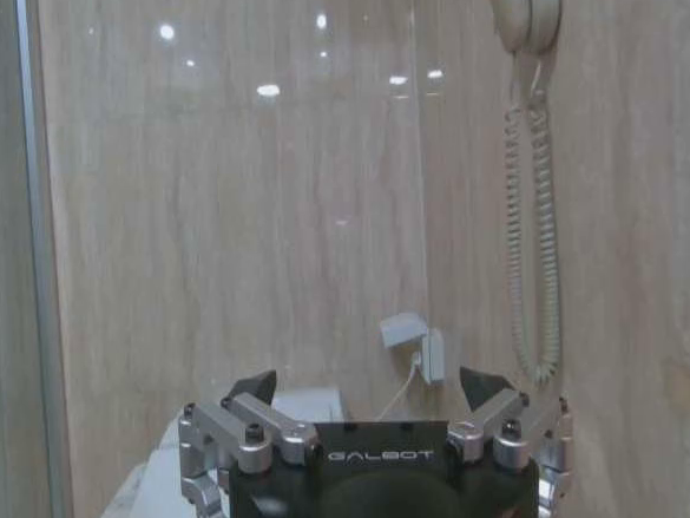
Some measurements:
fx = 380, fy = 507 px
Check if the surface at <545, 91> is closer to camera than the surface at <54, 309>.
1) Yes
2) No
Answer: 1
How far is the surface at <203, 175> from me, looking through this camera?
1) 0.671 m
2) 1.069 m
Answer: 2
Next, the distance between the surface at <545, 91> and the surface at <203, 175>.
1) 2.301 m
2) 0.893 m
3) 3.693 m
4) 1.434 m
Answer: 2
How distant is the surface at <658, 267> from the surface at <386, 162>?
1) 0.383 m
2) 0.179 m
3) 0.822 m
4) 0.083 m
Answer: 3
From the surface at <54, 309>, how far is the surface at <368, 93>?
1) 0.992 m
2) 1.492 m
3) 2.244 m
4) 0.659 m
Answer: 1
Need the closer of the surface at <658, 267> and the surface at <386, 162> to the camera.
1) the surface at <658, 267>
2) the surface at <386, 162>
Answer: 1
Depth of the surface at <368, 93> from the viewer?
1) 2.518 m
2) 1.639 m
3) 1.067 m
4) 3.867 m
Answer: 3
Looking at this photo, what's the depth of the surface at <472, 281>?
1) 0.390 m
2) 0.706 m
Answer: 2
